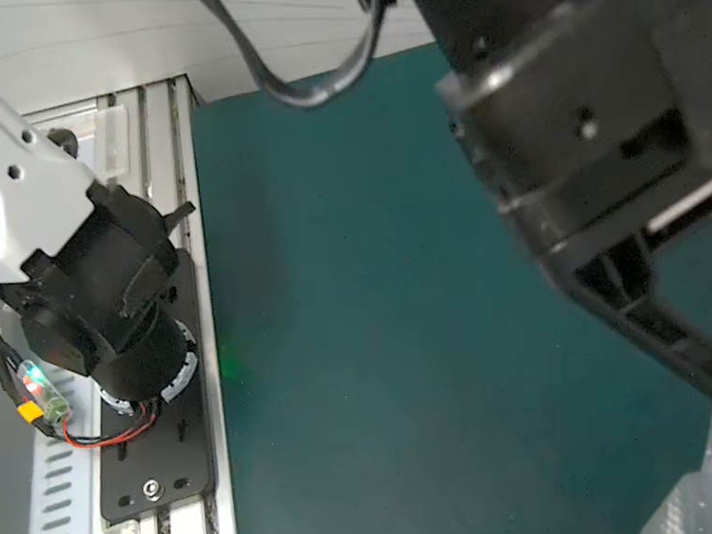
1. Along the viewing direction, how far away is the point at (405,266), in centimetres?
about 49.8cm
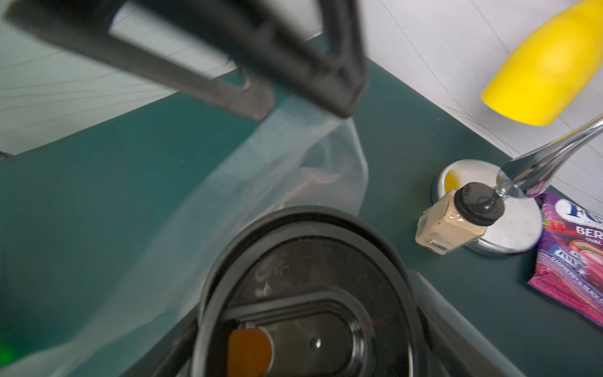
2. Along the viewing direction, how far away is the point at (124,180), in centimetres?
about 33.6cm
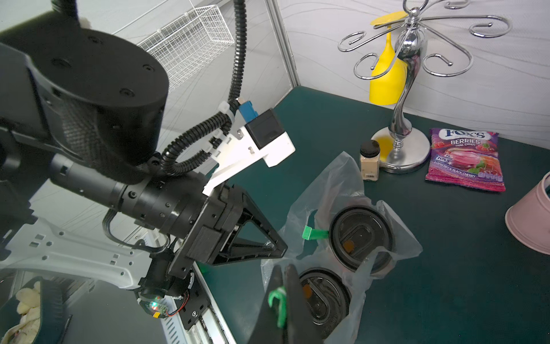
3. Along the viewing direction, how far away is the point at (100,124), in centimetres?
about 10.2cm
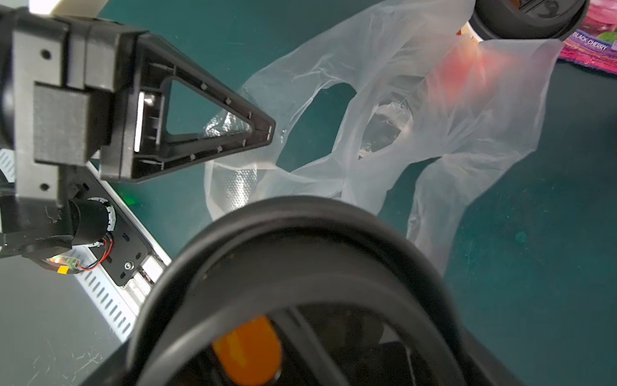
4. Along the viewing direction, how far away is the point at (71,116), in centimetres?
about 10.9cm
